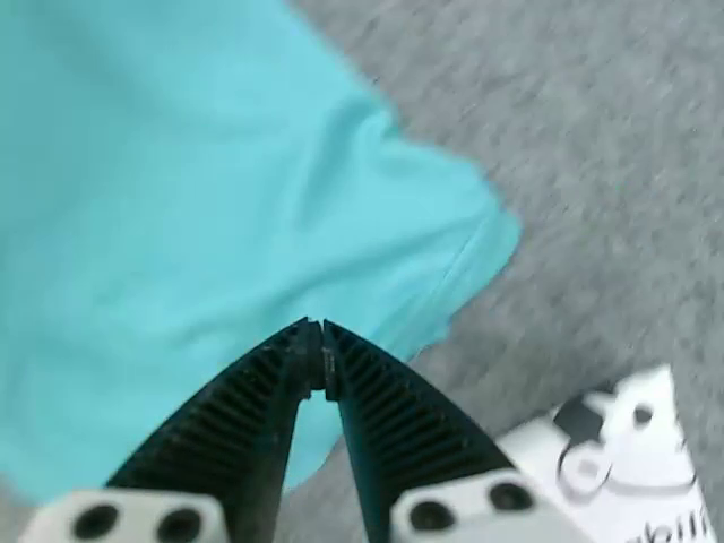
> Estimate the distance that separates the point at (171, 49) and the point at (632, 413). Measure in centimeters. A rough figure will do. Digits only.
24
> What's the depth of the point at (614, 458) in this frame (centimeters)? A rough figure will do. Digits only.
23
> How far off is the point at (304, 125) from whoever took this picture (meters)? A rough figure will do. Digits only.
0.20
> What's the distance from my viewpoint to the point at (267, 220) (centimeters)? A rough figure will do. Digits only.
21
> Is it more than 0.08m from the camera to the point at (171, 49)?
yep
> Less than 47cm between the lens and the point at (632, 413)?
yep
